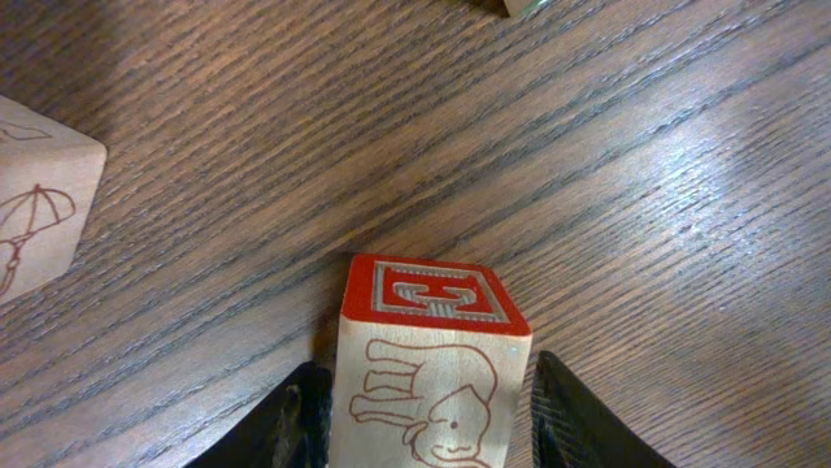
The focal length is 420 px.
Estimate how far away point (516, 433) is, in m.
0.108
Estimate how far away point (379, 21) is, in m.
0.080
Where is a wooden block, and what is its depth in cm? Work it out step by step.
Pixel: (434, 333)
Endpoints: (337, 359), (522, 377)
Apparent span = sqrt((522 - 337)**2 + (377 - 359)**2) = 186 px
Physical span ~ 3.1 cm
Distance from the camera = focal length * physical span / apparent span = 420 * 3.1 / 186 = 7.0 cm
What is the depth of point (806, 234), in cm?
9.7
